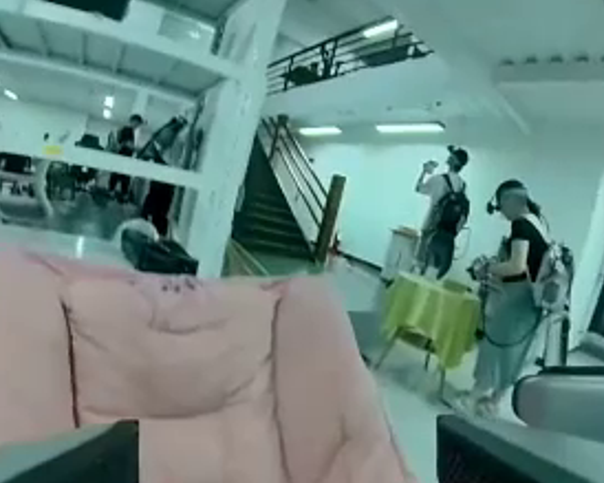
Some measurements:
Say the depth of the spot at [60, 40]. 984 millimeters
Say the depth of the spot at [298, 307]. 633 millimeters
Say the depth of the spot at [34, 16]. 727 millimeters
Say the depth of the spot at [148, 248]. 1189 millimeters
Say the depth of the spot at [338, 120]. 5424 millimeters
Say the depth of the spot at [333, 296]. 676 millimeters
